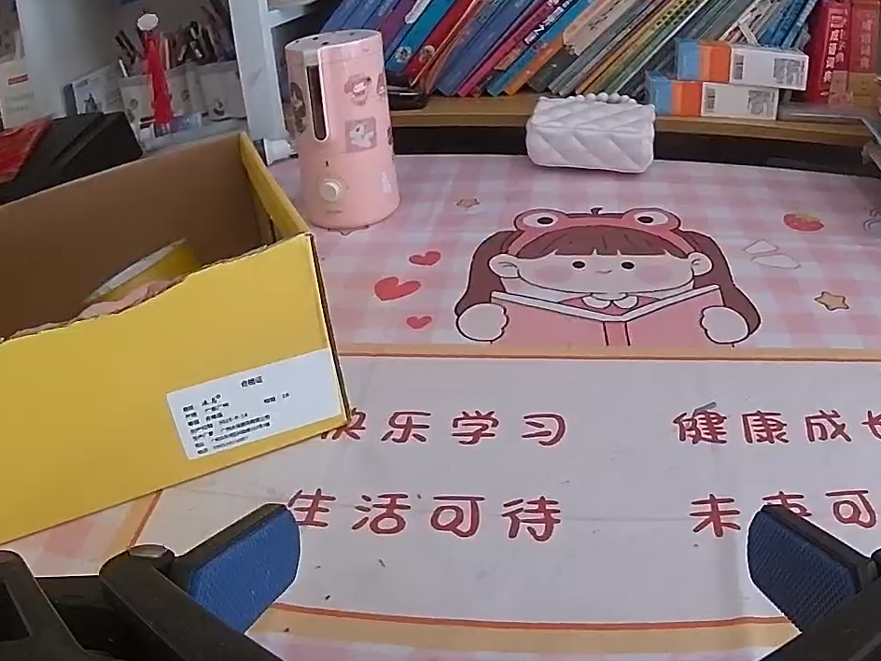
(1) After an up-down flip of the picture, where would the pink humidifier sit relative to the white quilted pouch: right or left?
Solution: Left
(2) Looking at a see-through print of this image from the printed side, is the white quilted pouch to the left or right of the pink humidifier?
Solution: Right
